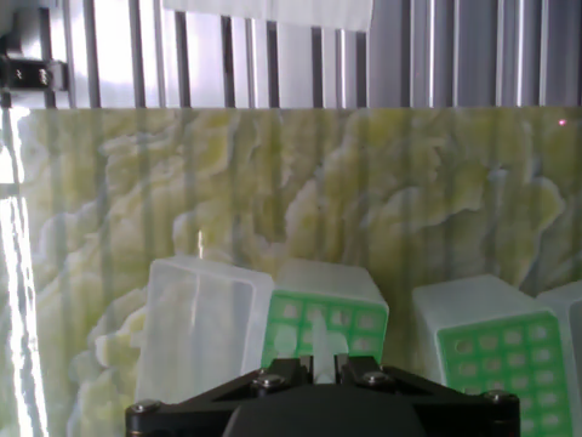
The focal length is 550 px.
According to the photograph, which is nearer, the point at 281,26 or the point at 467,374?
the point at 467,374

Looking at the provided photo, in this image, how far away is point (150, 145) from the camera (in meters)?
0.509

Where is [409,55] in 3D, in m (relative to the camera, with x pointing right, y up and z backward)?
(0.107, 0.148, -0.489)

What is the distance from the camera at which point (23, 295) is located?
1.753 ft

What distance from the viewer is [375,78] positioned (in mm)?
493

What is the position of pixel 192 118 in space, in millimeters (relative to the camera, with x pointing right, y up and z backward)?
(-89, 91, -504)

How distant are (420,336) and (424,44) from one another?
267 millimetres

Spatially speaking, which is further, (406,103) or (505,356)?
(406,103)

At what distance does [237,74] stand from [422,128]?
17.5 centimetres

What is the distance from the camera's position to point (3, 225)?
526mm

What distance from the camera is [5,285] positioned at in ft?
1.752

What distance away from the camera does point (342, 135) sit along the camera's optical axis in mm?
498

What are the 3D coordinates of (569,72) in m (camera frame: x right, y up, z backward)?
(0.254, 0.133, -0.483)

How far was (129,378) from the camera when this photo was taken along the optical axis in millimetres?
540

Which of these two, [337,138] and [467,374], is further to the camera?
[337,138]

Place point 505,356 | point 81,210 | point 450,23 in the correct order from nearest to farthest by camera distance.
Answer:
point 505,356 → point 450,23 → point 81,210

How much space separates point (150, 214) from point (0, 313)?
0.560ft

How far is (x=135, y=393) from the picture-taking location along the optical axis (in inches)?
21.35

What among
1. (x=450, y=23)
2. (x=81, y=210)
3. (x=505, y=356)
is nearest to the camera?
(x=505, y=356)

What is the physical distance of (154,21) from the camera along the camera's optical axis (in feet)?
1.630

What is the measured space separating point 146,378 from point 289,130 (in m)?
0.272

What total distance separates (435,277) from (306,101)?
205 mm

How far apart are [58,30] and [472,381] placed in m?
0.453
